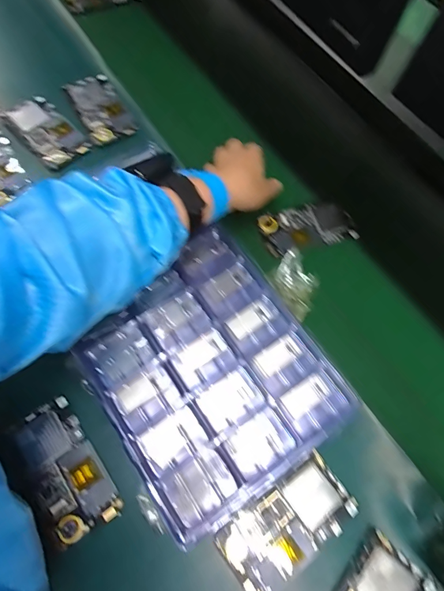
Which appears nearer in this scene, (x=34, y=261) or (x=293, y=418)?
(x=34, y=261)

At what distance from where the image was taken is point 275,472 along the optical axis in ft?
1.122

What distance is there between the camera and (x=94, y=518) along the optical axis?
0.347 m

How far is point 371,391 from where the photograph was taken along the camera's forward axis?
50.6cm

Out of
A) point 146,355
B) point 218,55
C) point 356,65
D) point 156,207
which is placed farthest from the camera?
point 218,55

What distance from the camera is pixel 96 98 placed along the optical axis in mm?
542

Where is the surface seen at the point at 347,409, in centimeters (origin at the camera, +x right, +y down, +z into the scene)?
(12.0, 10.9, 36.3)

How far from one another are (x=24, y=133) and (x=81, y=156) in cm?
8.3

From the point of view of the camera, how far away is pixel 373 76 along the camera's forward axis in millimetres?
551

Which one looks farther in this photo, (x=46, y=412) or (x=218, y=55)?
(x=218, y=55)

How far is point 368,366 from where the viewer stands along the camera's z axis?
51.3 centimetres

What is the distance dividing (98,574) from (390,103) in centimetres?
66.8

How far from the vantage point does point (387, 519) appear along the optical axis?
0.351 m

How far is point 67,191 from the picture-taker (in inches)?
12.22

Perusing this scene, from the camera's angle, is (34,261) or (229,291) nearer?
(34,261)

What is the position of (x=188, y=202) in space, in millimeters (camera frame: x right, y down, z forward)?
(-32, -88, 362)

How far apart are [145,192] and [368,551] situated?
1.229ft

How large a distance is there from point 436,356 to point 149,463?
0.364 metres

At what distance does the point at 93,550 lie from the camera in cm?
34.3

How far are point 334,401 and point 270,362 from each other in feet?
0.232

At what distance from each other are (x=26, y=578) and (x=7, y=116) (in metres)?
0.547

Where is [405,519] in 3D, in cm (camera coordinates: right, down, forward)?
(16.8, 20.6, 35.2)

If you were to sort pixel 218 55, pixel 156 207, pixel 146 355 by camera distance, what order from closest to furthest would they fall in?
pixel 156 207, pixel 146 355, pixel 218 55
